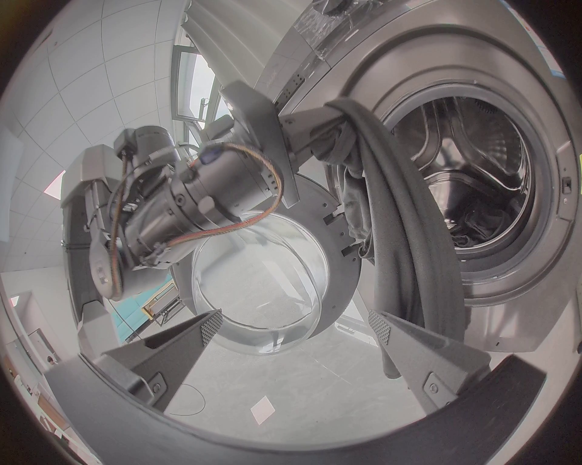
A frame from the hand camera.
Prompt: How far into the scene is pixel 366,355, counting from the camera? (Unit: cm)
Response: The camera is 41.1 centimeters from pixel 366,355.

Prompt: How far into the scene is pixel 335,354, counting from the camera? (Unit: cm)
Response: The camera is 48.1 centimeters from pixel 335,354.

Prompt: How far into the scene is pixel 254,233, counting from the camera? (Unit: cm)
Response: The camera is 29.7 centimeters from pixel 254,233.

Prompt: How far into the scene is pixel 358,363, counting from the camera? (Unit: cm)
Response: The camera is 40.1 centimeters from pixel 358,363.

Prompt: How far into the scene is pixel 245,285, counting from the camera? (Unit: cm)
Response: The camera is 33.3 centimeters from pixel 245,285.

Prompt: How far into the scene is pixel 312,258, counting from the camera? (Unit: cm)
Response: The camera is 30.8 centimeters from pixel 312,258.

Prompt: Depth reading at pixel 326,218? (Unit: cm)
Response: About 28.7 centimeters.

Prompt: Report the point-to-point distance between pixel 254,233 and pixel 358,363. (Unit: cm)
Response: Around 53.6 centimeters, point to point.

